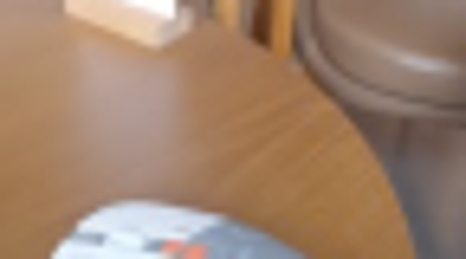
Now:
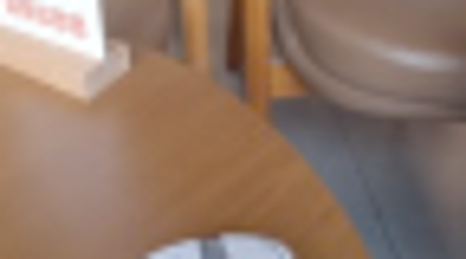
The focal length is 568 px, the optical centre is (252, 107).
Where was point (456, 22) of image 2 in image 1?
[456, 32]
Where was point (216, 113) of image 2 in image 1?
[261, 65]
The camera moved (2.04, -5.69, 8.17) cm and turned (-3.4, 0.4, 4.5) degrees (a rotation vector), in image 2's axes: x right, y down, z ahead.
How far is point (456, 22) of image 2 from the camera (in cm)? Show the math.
In image 1: (456, 32)
Lens distortion: too large to triangulate
Estimated depth ≈ 63.8 cm
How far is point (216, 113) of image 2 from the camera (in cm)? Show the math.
In image 1: (261, 65)
Lens distortion: small
Corrected for the turn = (261, 65) rotated by (3.4, -0.4, -4.5) degrees = (252, 31)
Shift in y = 31 - 113 = -82 px
Pixels from centre = 31 - 107 = -76 px
Depth = (focal length × move down - pixels from centre × move ahead) / shift = (568 × (-5.69) - (-76) × 8.17) / (-82) = (-3231.92 - (-620.92)) / (-82) = -2611 / (-82) = 31.8 cm
